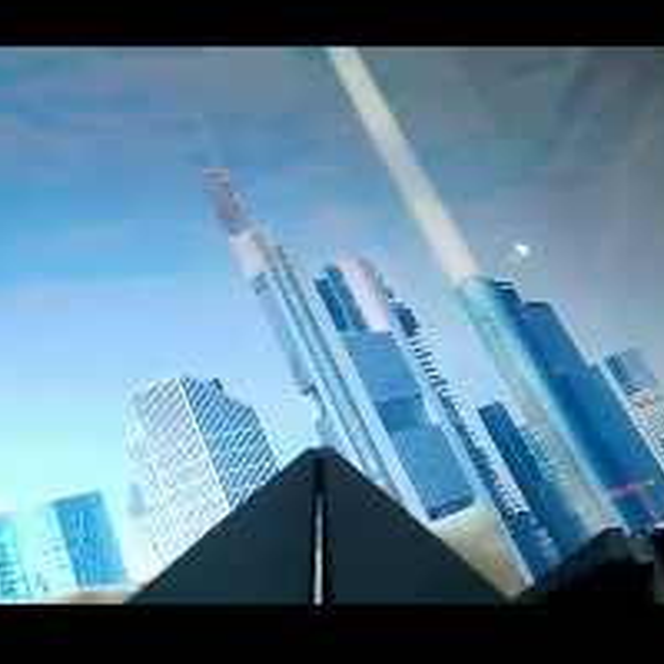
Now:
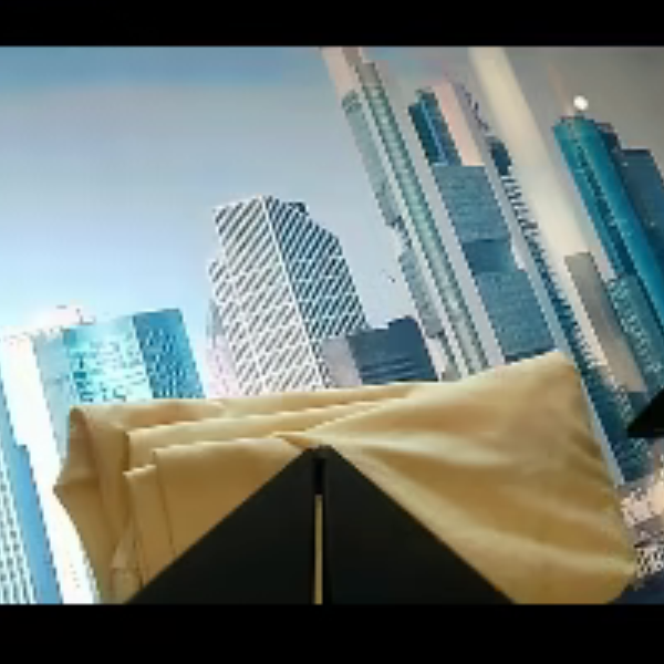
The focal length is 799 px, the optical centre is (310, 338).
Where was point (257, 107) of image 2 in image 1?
[173, 295]
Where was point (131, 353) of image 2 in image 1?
[51, 539]
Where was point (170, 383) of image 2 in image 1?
[94, 566]
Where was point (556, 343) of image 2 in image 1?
[475, 492]
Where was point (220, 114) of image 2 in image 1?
[138, 304]
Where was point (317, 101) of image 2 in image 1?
[229, 284]
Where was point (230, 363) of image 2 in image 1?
[153, 541]
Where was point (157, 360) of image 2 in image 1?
[80, 543]
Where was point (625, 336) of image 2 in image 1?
[544, 481]
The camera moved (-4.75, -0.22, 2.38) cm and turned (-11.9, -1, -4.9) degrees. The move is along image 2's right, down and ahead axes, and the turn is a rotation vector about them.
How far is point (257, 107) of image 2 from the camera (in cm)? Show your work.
Match in image 1: (173, 295)
Lens distortion: small
With the camera's turn undone = (173, 295) rotated by (11.9, 1, 4.9) degrees = (194, 113)
Disparity in x = 194 - 257 = -63 px
Pixels from centre = 194 - 310 = -116 px
Depth = (focal length · move right - pixels from centre · move ahead) / disparity = (799 · (-4.75) - (-116) · 2.38) / (-63) = (-3795.25 - (-276.08)) / (-63) = -3519.17 / (-63) = 55.9 cm
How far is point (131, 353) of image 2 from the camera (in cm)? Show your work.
Match in image 1: (51, 539)
Lens distortion: small
With the camera's turn undone = (51, 539) rotated by (11.9, 1, 4.9) degrees = (64, 347)
Disparity in x = 64 - 131 = -67 px
Pixels from centre = 64 - 310 = -246 px
Depth = (focal length · move right - pixels from centre · move ahead) / disparity = (799 · (-4.75) - (-246) · 2.38) / (-67) = (-3795.25 - (-585.48)) / (-67) = -3209.77 / (-67) = 47.9 cm
